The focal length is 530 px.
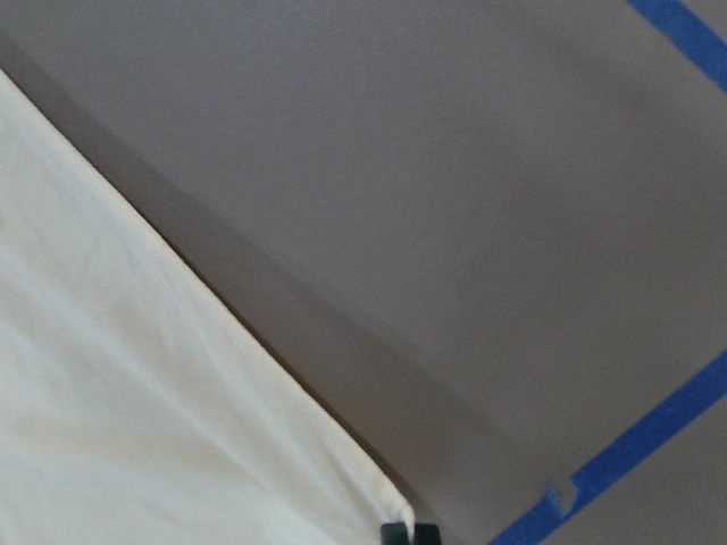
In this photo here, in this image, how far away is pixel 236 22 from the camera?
18.8 centimetres

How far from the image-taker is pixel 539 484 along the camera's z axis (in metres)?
0.17

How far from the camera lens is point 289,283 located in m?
0.19

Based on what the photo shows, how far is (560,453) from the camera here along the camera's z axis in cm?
17.2

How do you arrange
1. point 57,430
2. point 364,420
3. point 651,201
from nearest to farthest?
point 651,201 → point 364,420 → point 57,430

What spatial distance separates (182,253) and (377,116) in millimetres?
87

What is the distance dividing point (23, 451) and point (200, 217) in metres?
0.12

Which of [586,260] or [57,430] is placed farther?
[57,430]

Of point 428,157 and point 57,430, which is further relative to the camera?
point 57,430

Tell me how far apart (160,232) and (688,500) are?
201 millimetres

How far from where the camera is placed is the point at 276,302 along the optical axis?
18.9cm

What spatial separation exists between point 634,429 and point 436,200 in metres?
0.10

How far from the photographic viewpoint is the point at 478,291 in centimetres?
17.5

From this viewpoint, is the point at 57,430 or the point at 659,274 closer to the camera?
the point at 659,274

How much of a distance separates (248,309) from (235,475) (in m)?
0.06

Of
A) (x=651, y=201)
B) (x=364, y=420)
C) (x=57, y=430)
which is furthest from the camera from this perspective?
(x=57, y=430)

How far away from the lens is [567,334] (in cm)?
17.0

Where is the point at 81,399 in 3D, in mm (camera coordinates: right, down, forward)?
(-110, 50, 203)

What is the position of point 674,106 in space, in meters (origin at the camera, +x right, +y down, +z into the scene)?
(0.095, -0.051, 0.161)

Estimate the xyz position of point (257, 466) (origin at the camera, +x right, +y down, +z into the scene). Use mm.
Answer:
(-38, 69, 185)

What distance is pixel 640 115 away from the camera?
0.16 m

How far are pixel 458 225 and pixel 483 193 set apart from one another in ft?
0.04

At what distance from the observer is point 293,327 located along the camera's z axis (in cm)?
18.8
